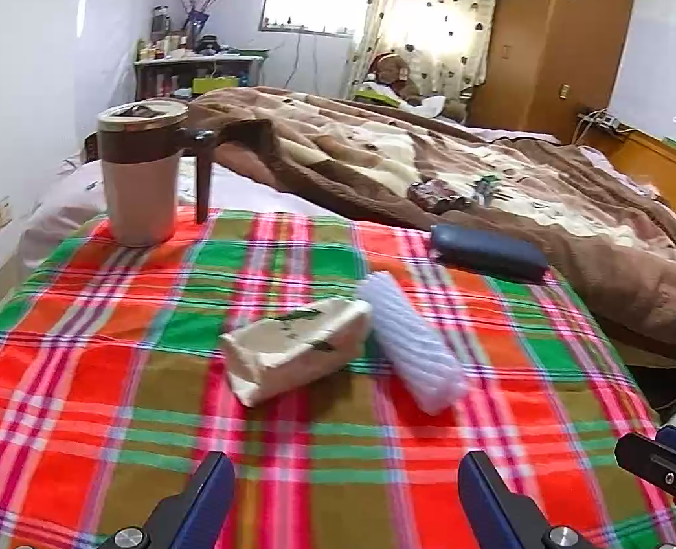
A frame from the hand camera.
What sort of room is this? It looks like a bedroom, with a bed behind the table.
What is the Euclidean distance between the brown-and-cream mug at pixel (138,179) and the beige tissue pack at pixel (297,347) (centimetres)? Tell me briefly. Estimated: 22.9 cm.
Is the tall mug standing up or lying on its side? The mug is standing upright.
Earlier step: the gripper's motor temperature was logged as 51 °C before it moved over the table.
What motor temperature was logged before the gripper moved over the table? 51 °C
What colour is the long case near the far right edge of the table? Dark navy blue
